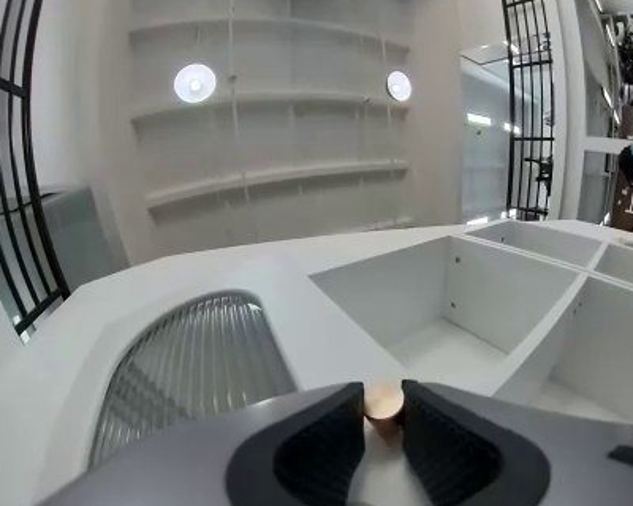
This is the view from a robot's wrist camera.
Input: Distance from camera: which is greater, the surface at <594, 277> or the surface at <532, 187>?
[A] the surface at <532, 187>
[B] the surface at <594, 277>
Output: [A] the surface at <532, 187>
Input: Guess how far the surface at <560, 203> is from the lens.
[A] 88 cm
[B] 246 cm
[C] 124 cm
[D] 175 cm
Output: [B] 246 cm
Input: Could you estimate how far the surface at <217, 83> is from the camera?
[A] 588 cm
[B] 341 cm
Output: [B] 341 cm
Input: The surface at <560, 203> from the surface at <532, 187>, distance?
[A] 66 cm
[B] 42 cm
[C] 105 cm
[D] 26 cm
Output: [C] 105 cm
